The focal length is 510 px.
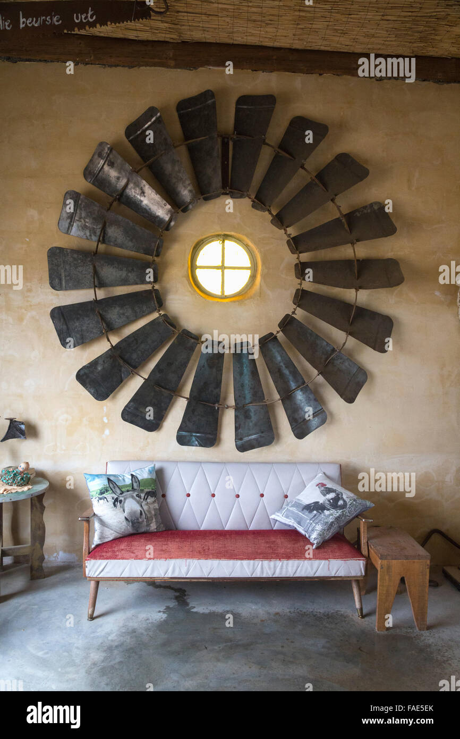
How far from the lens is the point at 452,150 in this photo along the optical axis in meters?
4.00

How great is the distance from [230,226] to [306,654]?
114 inches

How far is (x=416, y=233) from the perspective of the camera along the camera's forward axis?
399cm

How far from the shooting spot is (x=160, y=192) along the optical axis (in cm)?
387

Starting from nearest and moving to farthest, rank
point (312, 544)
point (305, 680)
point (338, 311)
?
point (305, 680)
point (312, 544)
point (338, 311)

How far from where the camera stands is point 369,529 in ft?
11.9

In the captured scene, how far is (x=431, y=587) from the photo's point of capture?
3672mm

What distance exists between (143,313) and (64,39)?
208 centimetres

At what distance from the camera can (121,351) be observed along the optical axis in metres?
3.85

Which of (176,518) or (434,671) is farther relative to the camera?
(176,518)

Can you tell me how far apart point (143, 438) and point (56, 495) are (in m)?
0.79

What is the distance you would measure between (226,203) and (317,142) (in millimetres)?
798

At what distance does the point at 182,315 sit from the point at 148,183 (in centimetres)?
102

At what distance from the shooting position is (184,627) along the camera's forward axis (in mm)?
3029

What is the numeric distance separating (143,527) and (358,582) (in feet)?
4.72

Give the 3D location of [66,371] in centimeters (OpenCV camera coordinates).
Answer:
(-124, 1, 388)

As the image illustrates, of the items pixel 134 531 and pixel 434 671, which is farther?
pixel 134 531

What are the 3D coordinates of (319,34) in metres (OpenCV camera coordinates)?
(0.64, -2.40, 3.67)

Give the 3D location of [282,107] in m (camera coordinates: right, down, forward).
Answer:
(0.40, -1.98, 3.88)

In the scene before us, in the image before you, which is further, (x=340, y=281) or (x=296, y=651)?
(x=340, y=281)

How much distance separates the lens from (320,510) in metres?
3.40

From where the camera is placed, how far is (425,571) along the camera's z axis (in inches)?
123

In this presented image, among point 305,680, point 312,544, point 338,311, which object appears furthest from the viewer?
point 338,311
